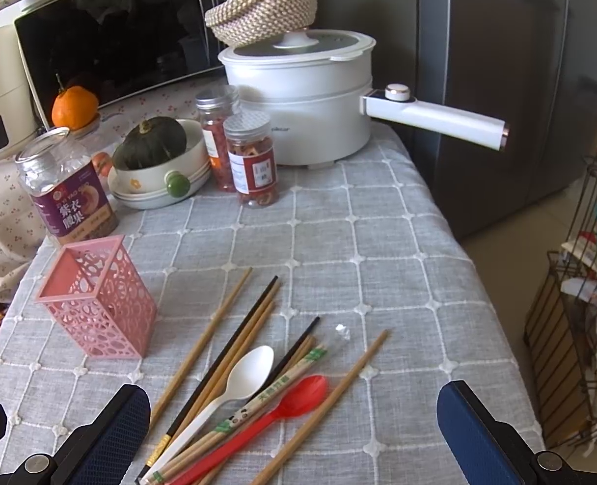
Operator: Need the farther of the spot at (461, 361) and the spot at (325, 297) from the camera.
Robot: The spot at (325, 297) is deeper.
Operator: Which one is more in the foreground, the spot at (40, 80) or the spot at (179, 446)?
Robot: Looks like the spot at (179, 446).
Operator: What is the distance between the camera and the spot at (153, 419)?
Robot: That's 26.7 centimetres.
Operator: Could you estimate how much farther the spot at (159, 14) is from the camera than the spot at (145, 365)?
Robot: Looks like 22.3 centimetres.
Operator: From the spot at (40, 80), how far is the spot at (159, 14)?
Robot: 25.1 centimetres
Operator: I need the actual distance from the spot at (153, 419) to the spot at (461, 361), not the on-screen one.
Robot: Looks like 27.8 centimetres.
